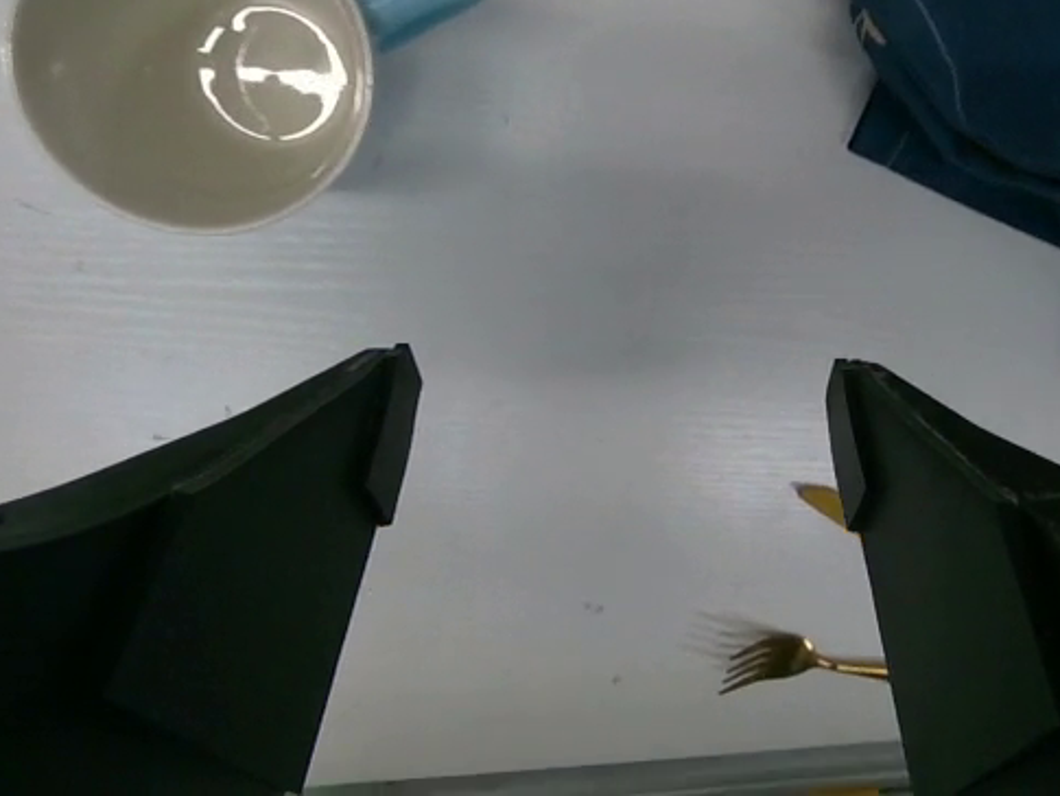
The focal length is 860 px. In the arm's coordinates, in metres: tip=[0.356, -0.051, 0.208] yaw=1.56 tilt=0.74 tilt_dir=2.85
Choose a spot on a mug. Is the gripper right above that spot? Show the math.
Mug: pixel (193, 51)
Spot straight below the gripper: (520, 239)
Offset right in the picture ≈ -0.109 m
Offset up in the picture ≈ 0.068 m
Picture right, in the arm's axes = (cos(yaw), sin(yaw)) = (cos(1.56), sin(1.56)) = (0.011, 1.000)
Picture up, in the arm's axes = (-sin(yaw), cos(yaw)) = (-1.000, 0.011)
Move = offset right * picture right + offset up * picture up = -0.109 * (0.011, 1.000) + 0.068 * (-1.000, 0.011) = (-0.069, -0.108) m
Target = tip + move = (0.356, -0.051) + (-0.069, -0.108) = (0.287, -0.159) m
Length of the move = sqrt((-0.069)^2 + (-0.108)^2) = 0.128 m
Lined up (within 0.02 m)? 0.128 >= 0.02, so no
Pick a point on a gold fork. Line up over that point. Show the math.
Gold fork: pixel (755, 652)
Spot straight below the gripper: (520, 239)
Offset right in the picture ≈ 0.105 m
Offset up in the picture ≈ -0.201 m
Picture right, in the arm's axes = (cos(yaw), sin(yaw)) = (cos(1.56), sin(1.56)) = (0.011, 1.000)
Picture up, in the arm's axes = (-sin(yaw), cos(yaw)) = (-1.000, 0.011)
Move = offset right * picture right + offset up * picture up = 0.105 * (0.011, 1.000) + (-0.201) * (-1.000, 0.011) = (0.202, 0.103) m
Target = tip + move = (0.356, -0.051) + (0.202, 0.103) = (0.558, 0.052) m
Length of the move = sqrt(0.202^2 + 0.103^2) = 0.227 m
Lined up before moving (within 0.02 m)? 0.227 >= 0.02, so no
